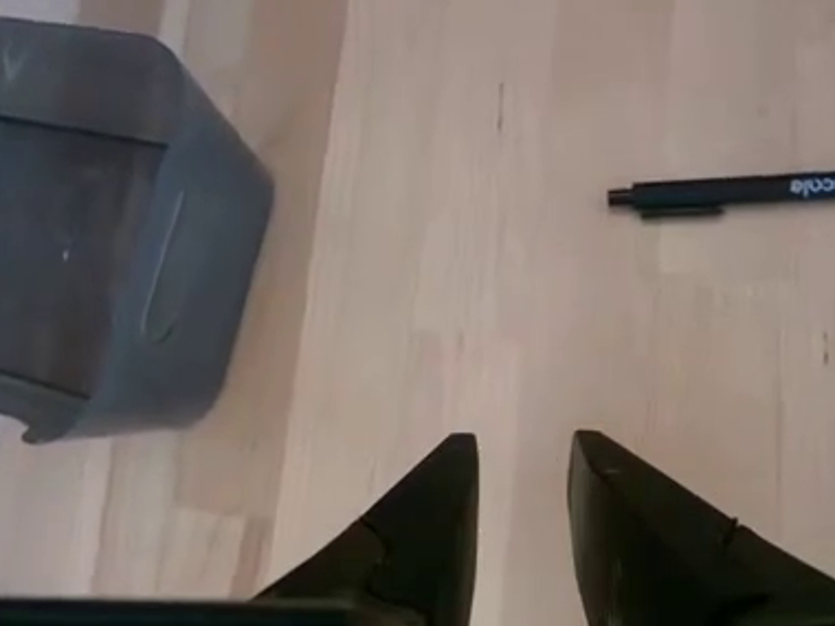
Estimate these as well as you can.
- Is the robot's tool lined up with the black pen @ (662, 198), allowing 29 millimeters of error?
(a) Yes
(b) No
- b
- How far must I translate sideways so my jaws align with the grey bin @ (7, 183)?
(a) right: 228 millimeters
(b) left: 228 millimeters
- b
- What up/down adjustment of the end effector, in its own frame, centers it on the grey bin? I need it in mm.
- Up: 13 millimeters
